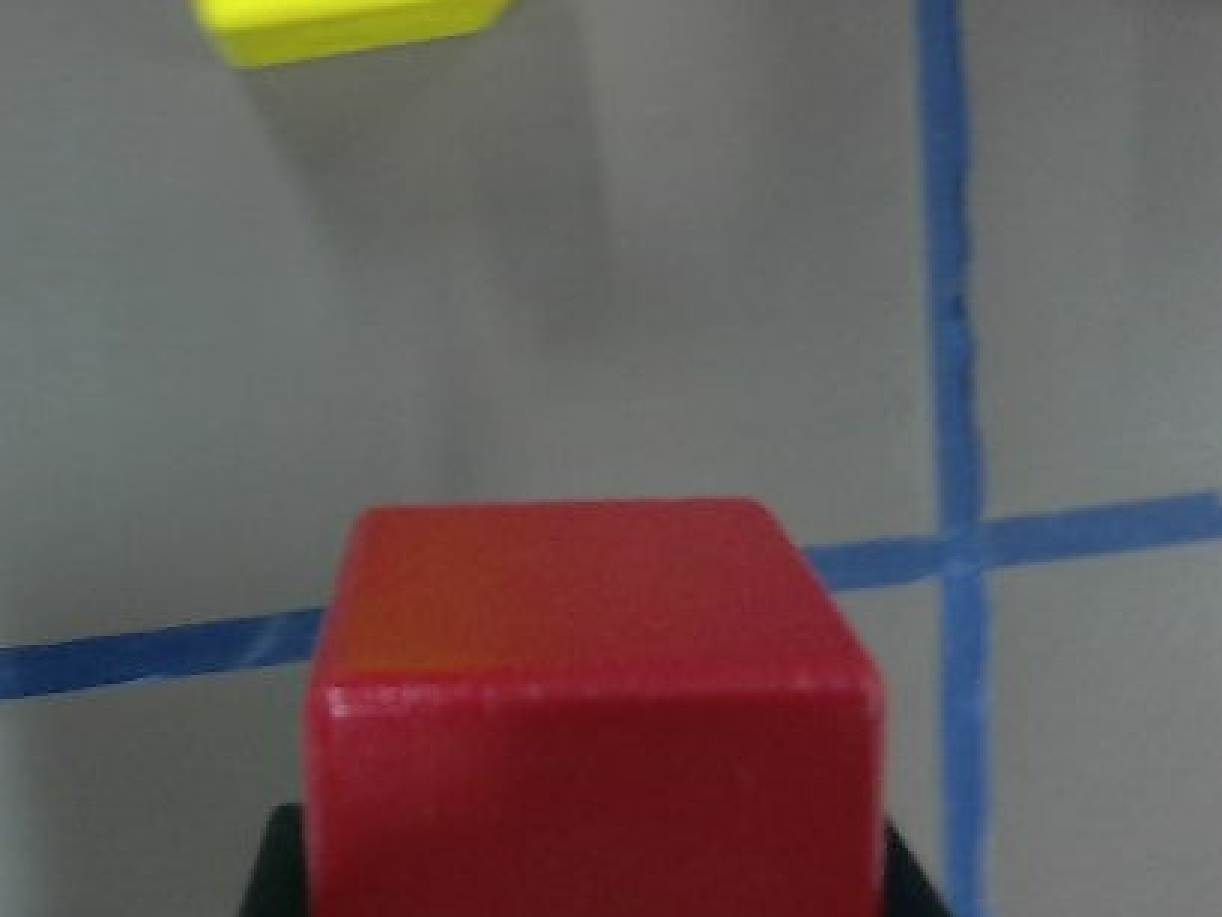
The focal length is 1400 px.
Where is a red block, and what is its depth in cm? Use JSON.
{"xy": [596, 837], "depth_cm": 12.4}
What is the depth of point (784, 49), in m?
0.274
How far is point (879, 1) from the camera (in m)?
0.275
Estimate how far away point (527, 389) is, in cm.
28.0
